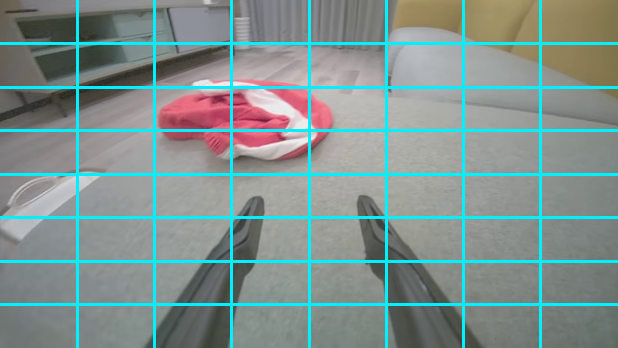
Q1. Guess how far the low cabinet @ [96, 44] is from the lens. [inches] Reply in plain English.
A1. It's 52.5 in away.

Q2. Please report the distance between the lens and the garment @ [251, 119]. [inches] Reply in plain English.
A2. That's 11.1 in.

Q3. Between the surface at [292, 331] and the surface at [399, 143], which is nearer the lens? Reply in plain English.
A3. The surface at [292, 331] sits closer.

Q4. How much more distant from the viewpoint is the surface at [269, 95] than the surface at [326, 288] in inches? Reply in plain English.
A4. It's 5.3 in farther away.

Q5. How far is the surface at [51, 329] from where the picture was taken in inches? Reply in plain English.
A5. 5.5 in.

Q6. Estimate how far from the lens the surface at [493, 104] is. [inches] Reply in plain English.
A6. About 21.6 in from the camera.

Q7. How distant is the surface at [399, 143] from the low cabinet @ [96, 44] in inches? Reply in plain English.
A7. roughly 75.2 in

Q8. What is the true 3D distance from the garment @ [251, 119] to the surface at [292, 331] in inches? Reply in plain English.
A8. It comes to 9.0 in.

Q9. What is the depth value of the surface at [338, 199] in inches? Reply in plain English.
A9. Looks like 8.0 in.

